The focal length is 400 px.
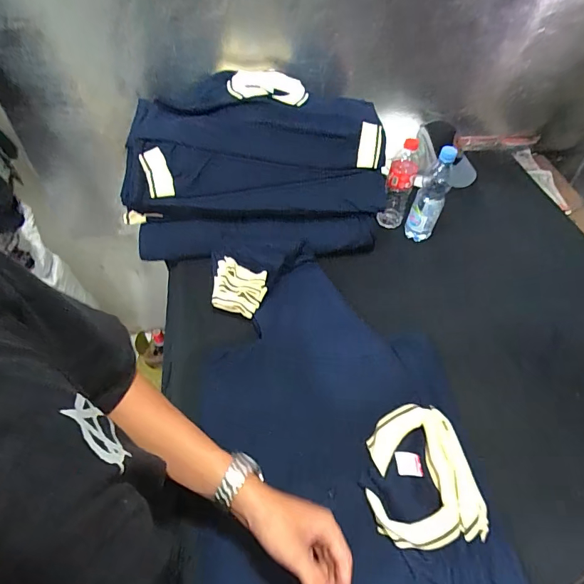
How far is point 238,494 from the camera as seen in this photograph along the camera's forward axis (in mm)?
436

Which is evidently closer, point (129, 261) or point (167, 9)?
point (167, 9)

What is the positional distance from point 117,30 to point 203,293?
1.978ft

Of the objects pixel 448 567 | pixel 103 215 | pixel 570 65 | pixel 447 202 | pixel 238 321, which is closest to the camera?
pixel 448 567

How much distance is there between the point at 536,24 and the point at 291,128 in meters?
0.619

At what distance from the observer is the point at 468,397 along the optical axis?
94.8cm

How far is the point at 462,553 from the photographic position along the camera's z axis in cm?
53.8

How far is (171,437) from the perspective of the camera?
17.75 inches

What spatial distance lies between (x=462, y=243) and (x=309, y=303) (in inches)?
15.83

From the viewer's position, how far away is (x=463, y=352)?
3.126ft

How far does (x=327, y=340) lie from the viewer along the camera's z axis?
83.6cm

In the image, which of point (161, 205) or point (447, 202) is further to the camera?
point (447, 202)

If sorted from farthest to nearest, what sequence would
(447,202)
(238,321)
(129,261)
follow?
(129,261) → (447,202) → (238,321)

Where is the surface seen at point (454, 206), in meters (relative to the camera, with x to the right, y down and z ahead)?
(0.376, -0.197, 0.934)

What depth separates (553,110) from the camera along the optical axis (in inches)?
46.64

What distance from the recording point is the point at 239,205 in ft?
2.932

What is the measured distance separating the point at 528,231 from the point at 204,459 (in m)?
0.971

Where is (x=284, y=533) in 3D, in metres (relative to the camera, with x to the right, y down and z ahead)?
(-0.008, 0.250, 0.419)

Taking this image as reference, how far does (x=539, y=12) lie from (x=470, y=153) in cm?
43.4

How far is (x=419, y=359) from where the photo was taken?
96.5 centimetres

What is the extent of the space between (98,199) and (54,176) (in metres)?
0.130

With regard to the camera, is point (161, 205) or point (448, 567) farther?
point (161, 205)

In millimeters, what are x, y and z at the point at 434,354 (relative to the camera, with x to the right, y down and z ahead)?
(340, 148, 963)
